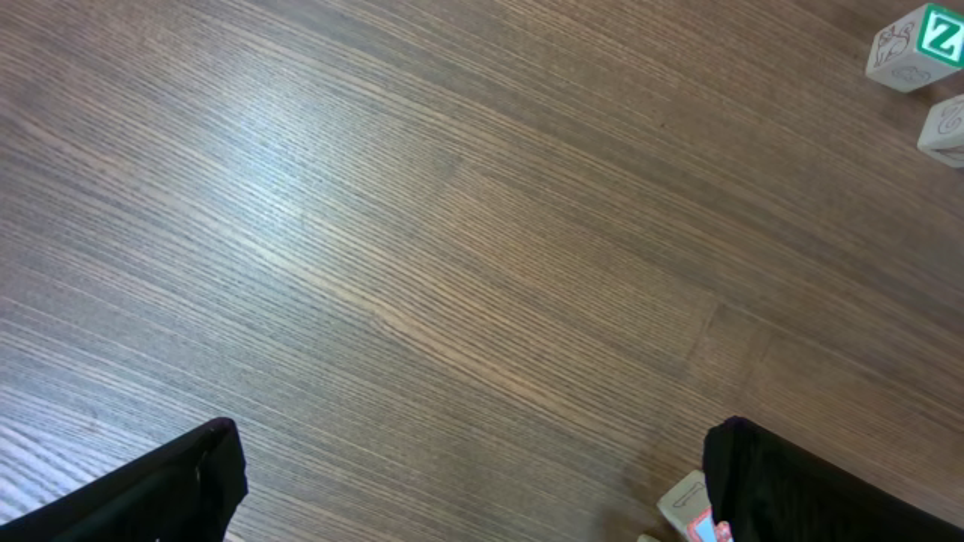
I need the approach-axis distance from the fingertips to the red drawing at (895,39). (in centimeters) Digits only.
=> 23.4
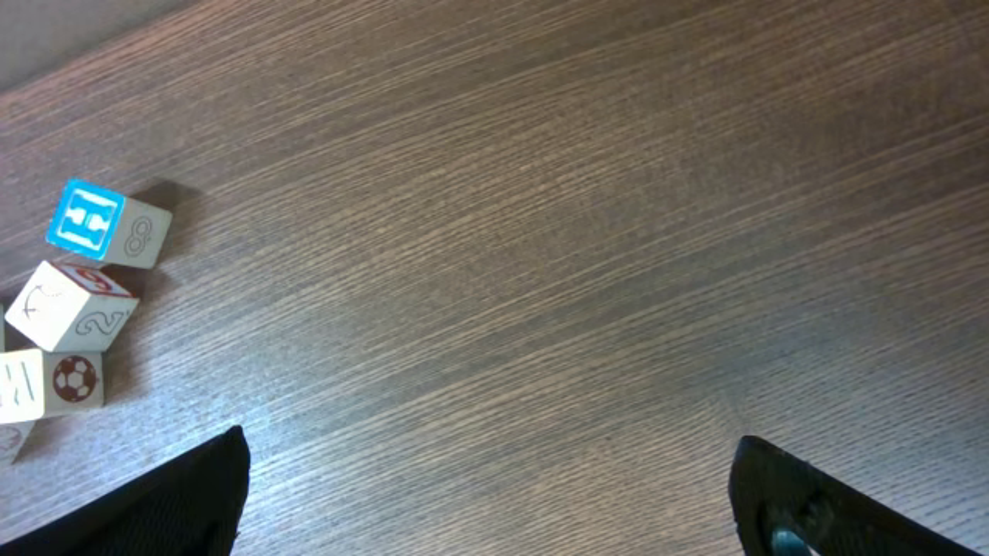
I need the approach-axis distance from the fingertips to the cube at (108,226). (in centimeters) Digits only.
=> 13.2
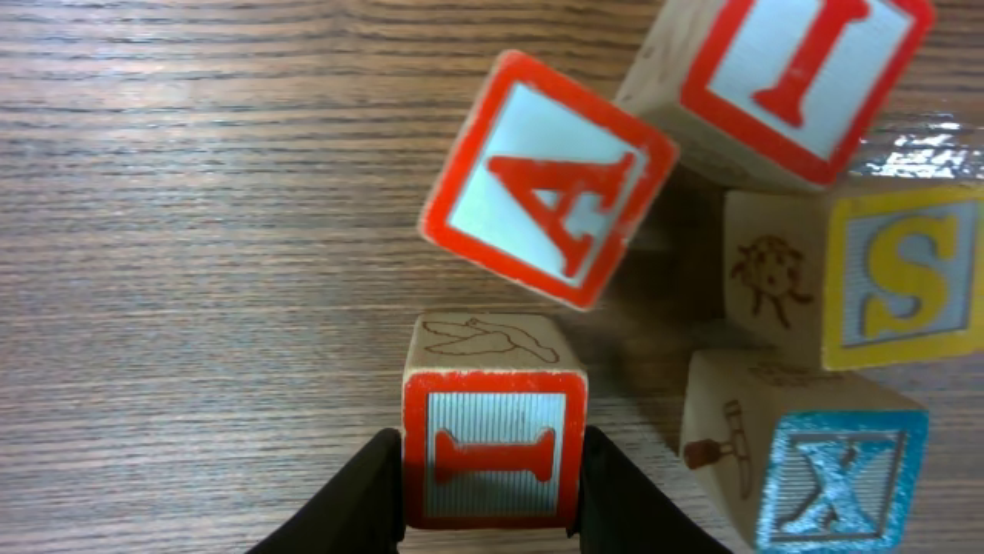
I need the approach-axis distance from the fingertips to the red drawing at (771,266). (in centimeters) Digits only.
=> 1.4
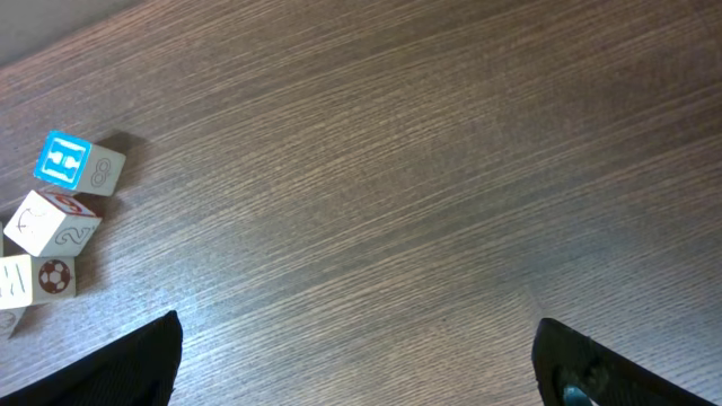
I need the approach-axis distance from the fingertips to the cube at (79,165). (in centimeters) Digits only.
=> 13.2
